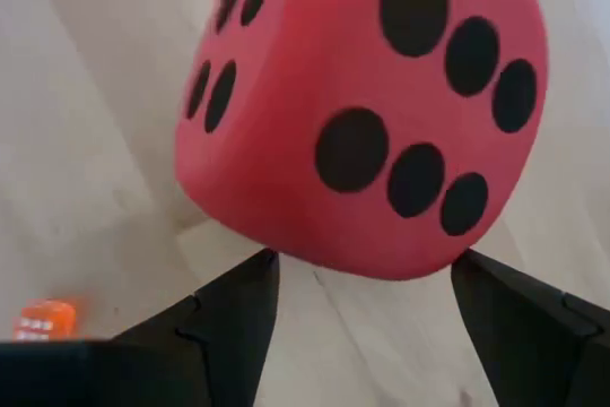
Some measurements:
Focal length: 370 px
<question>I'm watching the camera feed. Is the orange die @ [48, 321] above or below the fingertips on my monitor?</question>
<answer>Below.</answer>
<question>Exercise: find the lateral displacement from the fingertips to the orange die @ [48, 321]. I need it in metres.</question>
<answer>Left: 0.120 metres.</answer>
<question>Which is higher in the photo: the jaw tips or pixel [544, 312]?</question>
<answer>The jaw tips.</answer>
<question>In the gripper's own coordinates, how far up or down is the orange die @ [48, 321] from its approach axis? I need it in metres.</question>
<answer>Down: 0.036 metres.</answer>
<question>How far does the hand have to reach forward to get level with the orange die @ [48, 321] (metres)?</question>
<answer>Roughly 0.017 metres.</answer>
